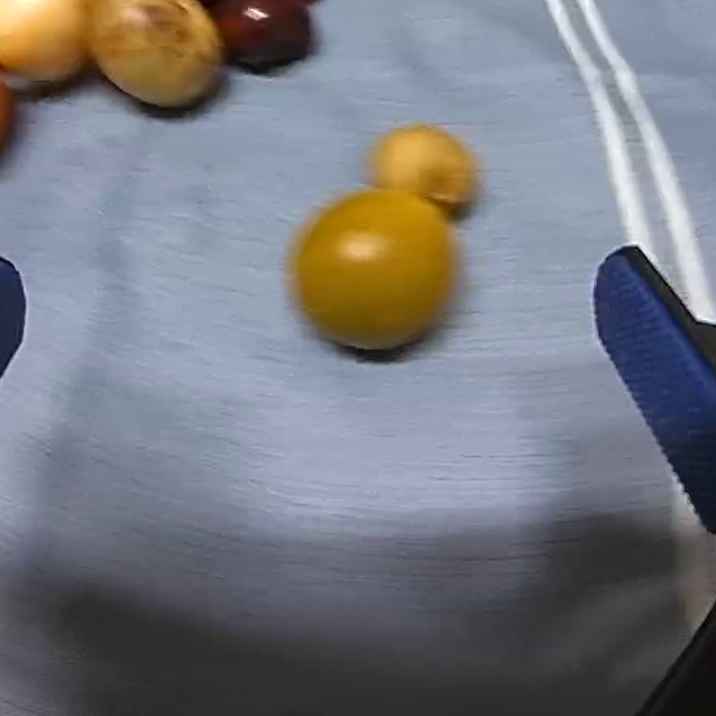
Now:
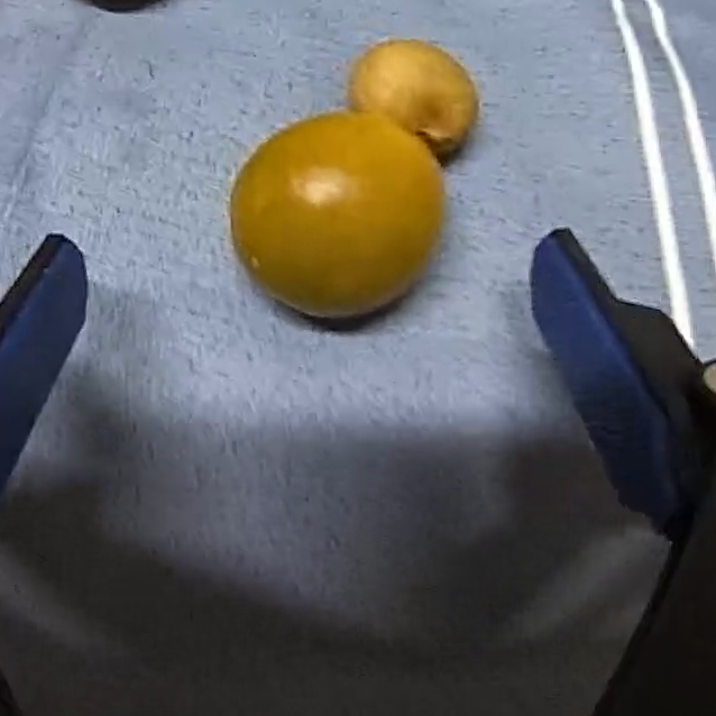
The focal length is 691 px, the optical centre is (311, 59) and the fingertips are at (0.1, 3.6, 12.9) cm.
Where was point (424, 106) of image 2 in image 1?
[432, 177]
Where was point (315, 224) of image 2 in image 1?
[359, 278]
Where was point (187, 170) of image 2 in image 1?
[247, 247]
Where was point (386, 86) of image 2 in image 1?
[401, 166]
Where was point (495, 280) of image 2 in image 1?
[509, 309]
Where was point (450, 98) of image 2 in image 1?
[452, 169]
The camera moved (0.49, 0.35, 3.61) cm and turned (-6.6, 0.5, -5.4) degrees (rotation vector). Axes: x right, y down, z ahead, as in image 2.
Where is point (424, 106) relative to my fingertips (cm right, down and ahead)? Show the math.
Match in image 1: (432, 177)
Lens distortion: small
With the camera's turn undone = (432, 177) rotated by (6.6, -0.5, 5.4) degrees = (416, 107)
Shift in x = 416 - 424 = -8 px, too small to triangulate
Estimated depth ≈ 14.2 cm
Right of the camera = (x - centre x) × depth / focal length = (424 - 311) × 14.2 / 691 = 2.3 cm
Down from the camera = (y - centre y) × depth / focal length = (106 - 59) × 14.2 / 691 = 1.0 cm
From the fingertips = (right, down, depth) - fingertips = (2.3, 1.0, 14.2) - (0.1, 3.6, 12.9) = (2.2, -2.6, 1.3) cm
Between the fingers? no
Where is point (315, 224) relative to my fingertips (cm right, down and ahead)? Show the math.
Match in image 1: (359, 278)
Lens distortion: too large to triangulate
Estimated depth ≈ 11.2 cm
Right of the camera = (x - centre x) × depth / focal length = (315 - 311) × 11.2 / 691 = 0.1 cm
Down from the camera = (y - centre y) × depth / focal length = (224 - 59) × 11.2 / 691 = 2.7 cm
From the fingertips = (right, down, depth) - fingertips = (0.1, 2.7, 11.2) - (0.1, 3.6, 12.9) = (0.0, -0.9, -1.7) cm
Between the fingers? maybe
